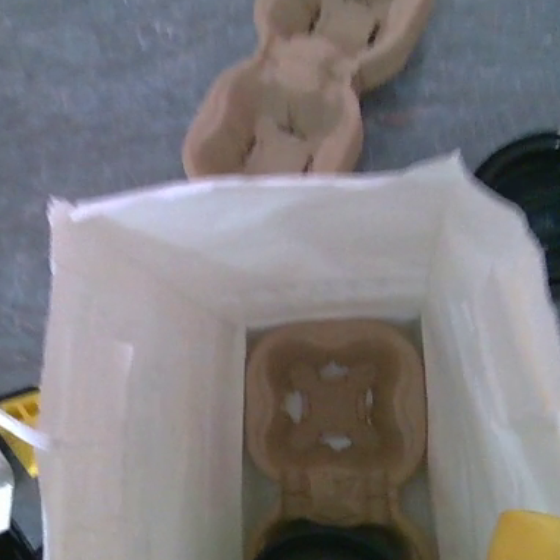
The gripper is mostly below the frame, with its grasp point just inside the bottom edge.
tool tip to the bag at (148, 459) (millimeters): 136
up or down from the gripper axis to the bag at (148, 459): down
